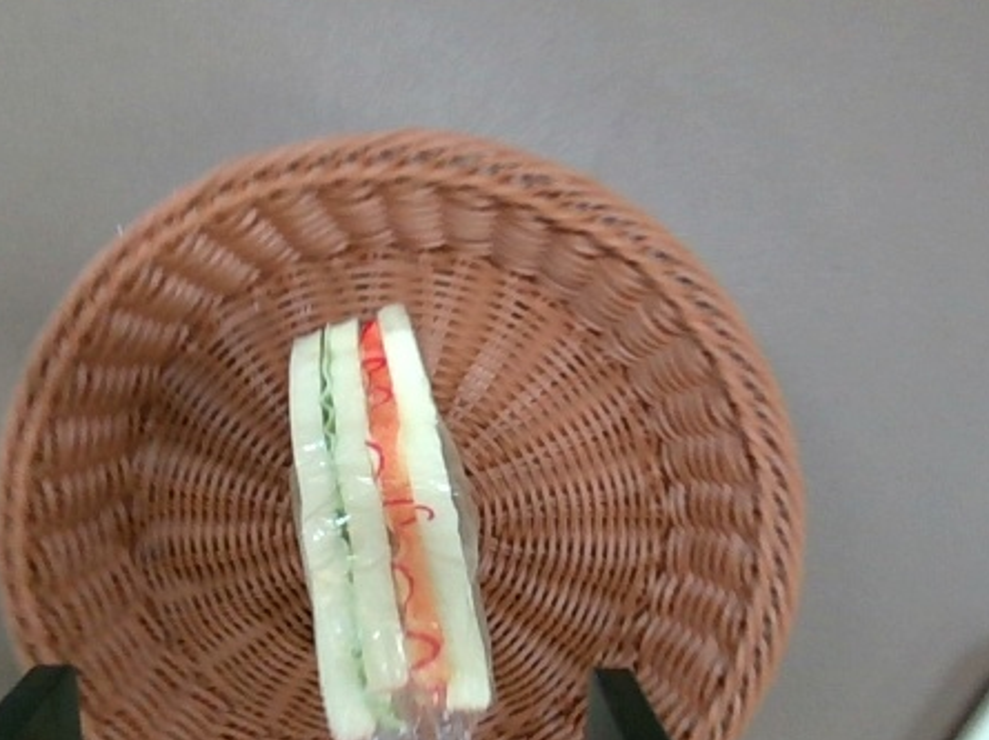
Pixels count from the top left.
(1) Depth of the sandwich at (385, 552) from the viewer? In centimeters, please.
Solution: 25.4 cm.
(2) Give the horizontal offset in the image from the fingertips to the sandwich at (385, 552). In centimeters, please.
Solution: Right 0.7 cm.
